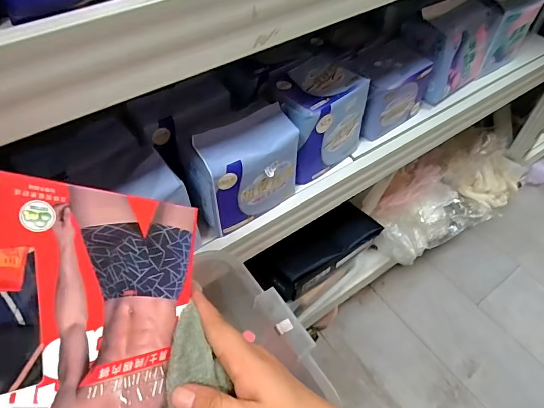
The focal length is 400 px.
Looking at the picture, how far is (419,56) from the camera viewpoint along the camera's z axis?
22.16 inches

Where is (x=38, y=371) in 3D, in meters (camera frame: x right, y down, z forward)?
(-0.130, 0.094, 0.227)

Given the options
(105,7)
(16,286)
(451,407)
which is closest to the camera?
(16,286)

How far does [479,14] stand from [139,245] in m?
0.585

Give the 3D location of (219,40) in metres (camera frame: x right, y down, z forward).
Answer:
(-0.040, -0.125, 0.304)

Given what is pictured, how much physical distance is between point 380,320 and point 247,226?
68.5cm

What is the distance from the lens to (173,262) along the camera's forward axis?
0.956 feet

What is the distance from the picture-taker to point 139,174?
0.403 metres

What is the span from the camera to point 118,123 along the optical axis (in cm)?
44.6

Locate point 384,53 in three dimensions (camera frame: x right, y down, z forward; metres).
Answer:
(0.168, -0.223, 0.580)

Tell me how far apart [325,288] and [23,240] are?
2.083 feet

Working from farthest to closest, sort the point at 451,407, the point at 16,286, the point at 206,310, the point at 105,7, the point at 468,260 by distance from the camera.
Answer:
the point at 468,260, the point at 451,407, the point at 206,310, the point at 105,7, the point at 16,286

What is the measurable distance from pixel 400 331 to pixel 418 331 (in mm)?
48

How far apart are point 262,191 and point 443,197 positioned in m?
0.668

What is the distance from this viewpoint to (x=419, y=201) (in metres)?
0.971

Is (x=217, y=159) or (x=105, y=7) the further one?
(x=217, y=159)

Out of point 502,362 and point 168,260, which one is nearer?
point 168,260

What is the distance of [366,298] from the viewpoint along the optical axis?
3.536 feet

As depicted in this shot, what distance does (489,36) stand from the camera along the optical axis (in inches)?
24.15

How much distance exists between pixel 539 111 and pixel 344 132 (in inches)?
28.58

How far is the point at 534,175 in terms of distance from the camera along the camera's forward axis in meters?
1.329

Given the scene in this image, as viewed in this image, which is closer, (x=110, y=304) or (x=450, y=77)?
(x=110, y=304)

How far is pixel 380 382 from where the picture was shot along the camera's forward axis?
3.126 ft
